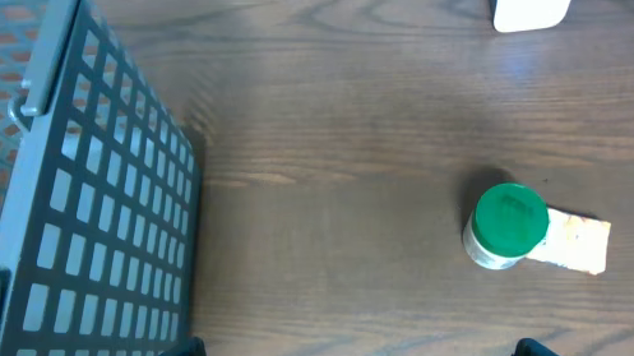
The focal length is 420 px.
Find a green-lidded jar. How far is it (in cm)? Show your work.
Position in the image: (507, 227)
Edge pixels: (479, 200), (529, 250)
Apparent span = sqrt((529 - 479)**2 + (250 - 200)**2) = 71 px
Real span ~ 6.1 cm
Depth = focal length * real span / apparent span = 420 * 6.1 / 71 = 36.1 cm
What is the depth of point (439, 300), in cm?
43.9
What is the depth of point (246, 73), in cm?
55.2
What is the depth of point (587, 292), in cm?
42.8
